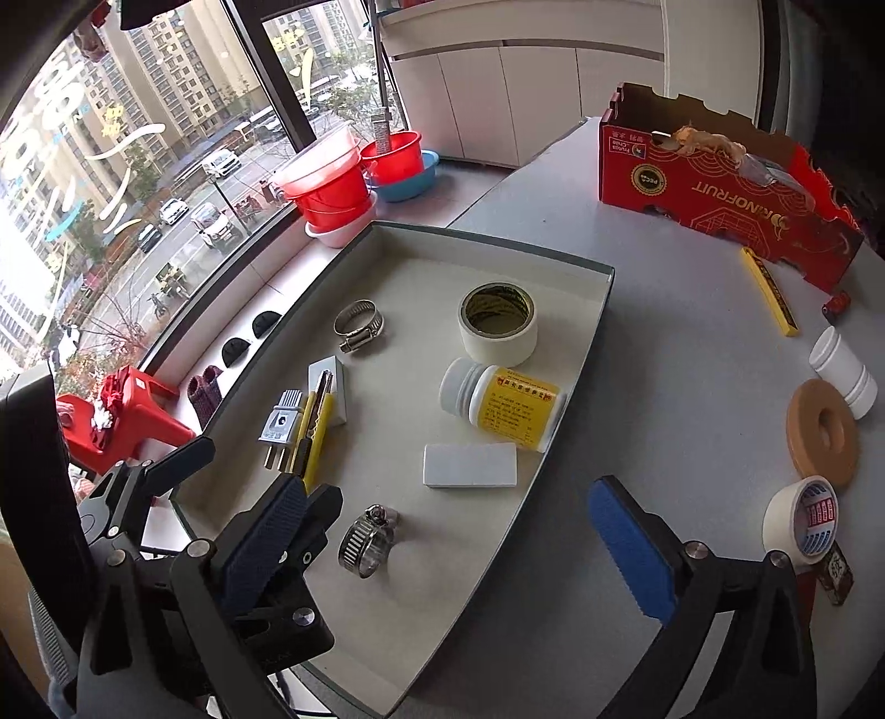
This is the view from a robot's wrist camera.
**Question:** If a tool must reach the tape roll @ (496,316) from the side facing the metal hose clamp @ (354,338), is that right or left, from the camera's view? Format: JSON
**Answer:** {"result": "left"}

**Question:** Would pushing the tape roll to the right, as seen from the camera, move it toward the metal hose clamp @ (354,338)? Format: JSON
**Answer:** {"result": "no"}

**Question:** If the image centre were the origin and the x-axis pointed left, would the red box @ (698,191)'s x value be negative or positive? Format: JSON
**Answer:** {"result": "negative"}

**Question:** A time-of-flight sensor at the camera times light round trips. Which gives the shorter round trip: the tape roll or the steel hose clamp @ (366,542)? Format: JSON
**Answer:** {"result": "the steel hose clamp"}

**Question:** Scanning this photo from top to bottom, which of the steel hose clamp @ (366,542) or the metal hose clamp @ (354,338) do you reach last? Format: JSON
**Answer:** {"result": "the steel hose clamp"}

